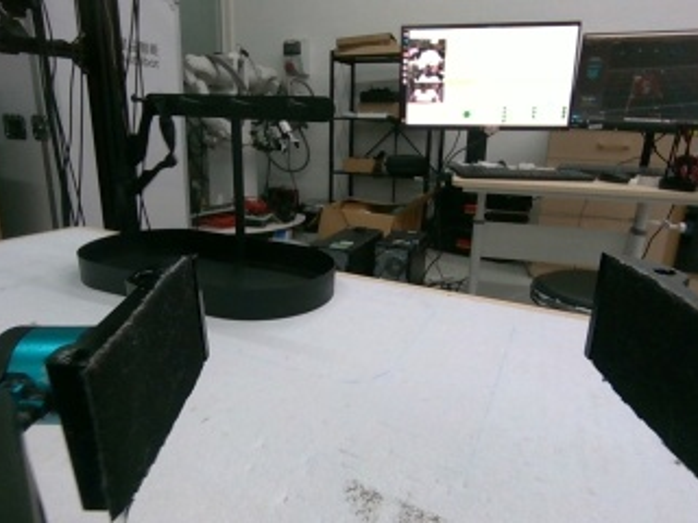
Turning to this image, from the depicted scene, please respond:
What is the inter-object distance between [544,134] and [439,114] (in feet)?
4.460

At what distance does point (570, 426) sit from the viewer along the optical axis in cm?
28.2

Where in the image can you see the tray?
(212, 277)

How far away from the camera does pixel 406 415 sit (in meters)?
0.289

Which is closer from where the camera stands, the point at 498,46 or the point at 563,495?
the point at 563,495

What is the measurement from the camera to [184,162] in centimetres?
254.5

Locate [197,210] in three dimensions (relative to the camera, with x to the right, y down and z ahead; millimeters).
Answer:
(-999, -338, 3115)

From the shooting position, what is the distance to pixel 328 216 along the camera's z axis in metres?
2.869

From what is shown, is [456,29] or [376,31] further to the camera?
[376,31]

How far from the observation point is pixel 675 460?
25.6 cm

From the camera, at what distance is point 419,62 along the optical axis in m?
1.705

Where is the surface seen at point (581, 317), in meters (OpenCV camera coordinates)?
(0.218, 0.052, 0.445)

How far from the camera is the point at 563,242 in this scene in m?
1.825

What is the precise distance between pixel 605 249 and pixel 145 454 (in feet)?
6.543

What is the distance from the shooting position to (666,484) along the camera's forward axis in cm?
23.8

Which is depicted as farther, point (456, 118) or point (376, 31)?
point (376, 31)

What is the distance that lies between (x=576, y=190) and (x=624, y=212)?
111.2cm

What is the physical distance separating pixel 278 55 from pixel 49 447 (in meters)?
3.690
